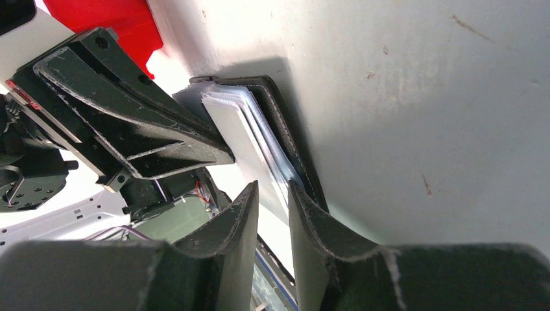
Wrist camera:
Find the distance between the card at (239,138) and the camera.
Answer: It's 0.165 m away.
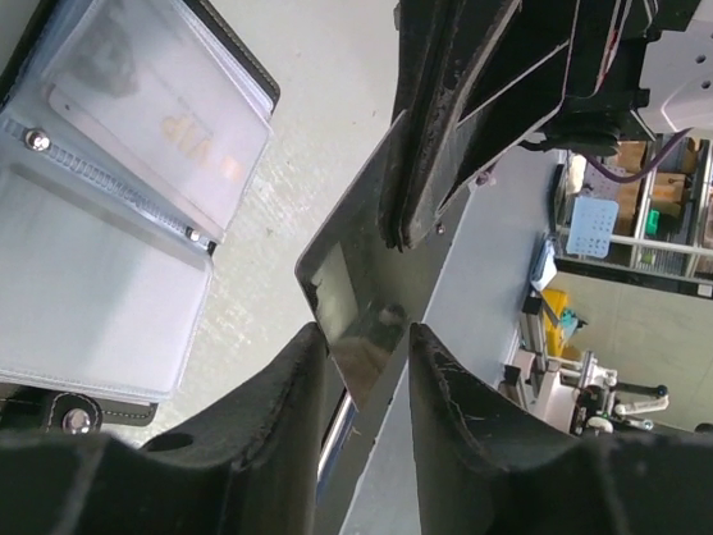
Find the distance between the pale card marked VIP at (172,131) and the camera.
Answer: It's 0.197 m away.
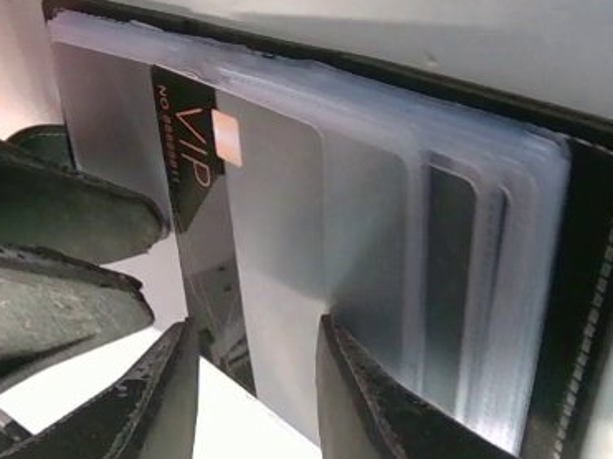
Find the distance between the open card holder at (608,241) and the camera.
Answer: It's 0.108 m away.
